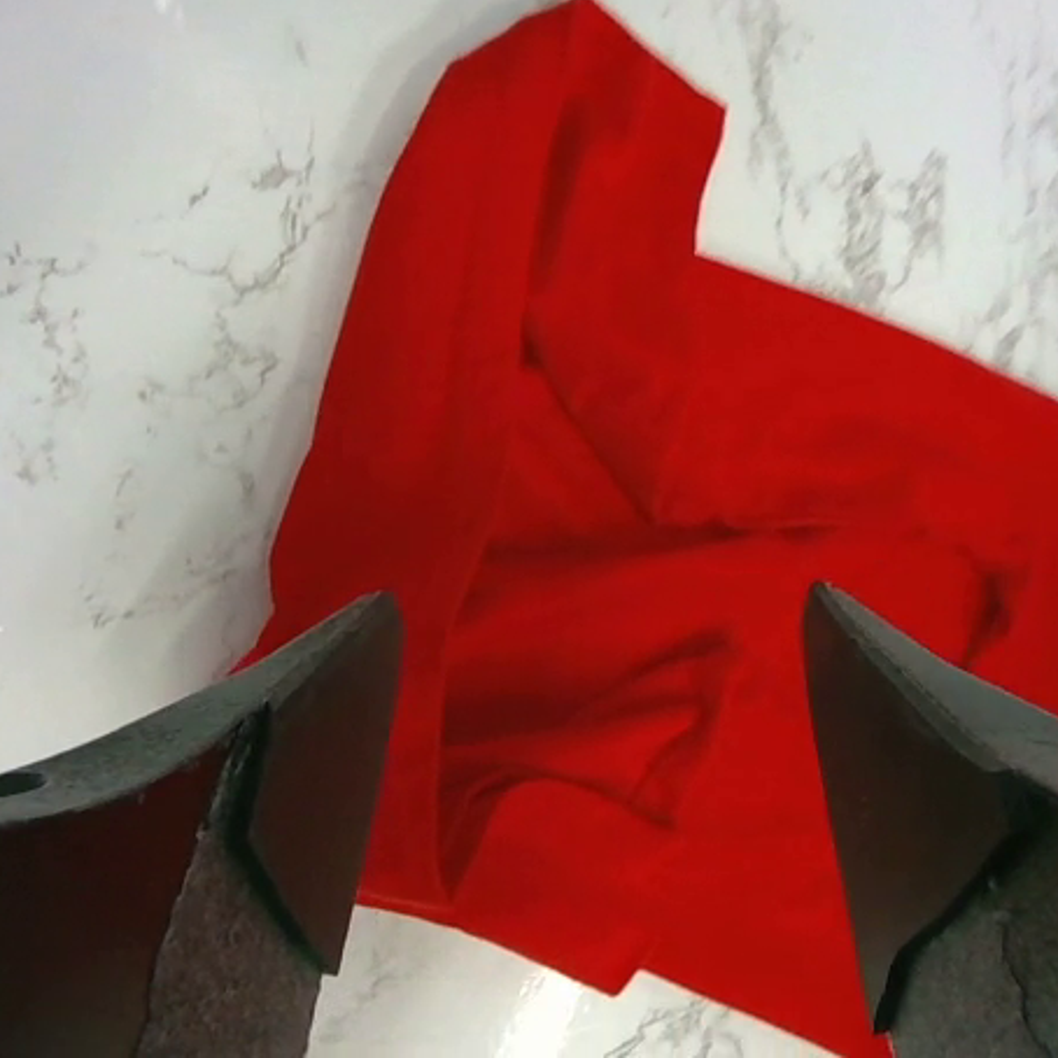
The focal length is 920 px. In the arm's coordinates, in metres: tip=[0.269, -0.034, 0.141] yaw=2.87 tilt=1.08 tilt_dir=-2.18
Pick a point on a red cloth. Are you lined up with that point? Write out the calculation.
Red cloth: pixel (602, 446)
Where the gripper would land if it went straight down: (356, 608)
Gap right in the picture ≈ 0.079 m
Gap up in the picture ≈ 0.052 m
Picture right, in the arm's axes = (cos(yaw), sin(yaw)) = (cos(2.87), sin(2.87)) = (-0.963, 0.268)
Picture up, in the arm's axes = (-sin(yaw), cos(yaw)) = (-0.268, -0.963)
Move = gap right · picture right + gap up · picture up = 0.079 · (-0.963, 0.268) + 0.052 · (-0.268, -0.963) = (-0.090, -0.029) m
Target = tip + move = (0.269, -0.034) + (-0.090, -0.029) = (0.179, -0.063) m
Length of the move = √((-0.090)² + (-0.029)²) = 0.095 m
Lined up (within 0.02 m)? 0.095 ≥ 0.02, so no
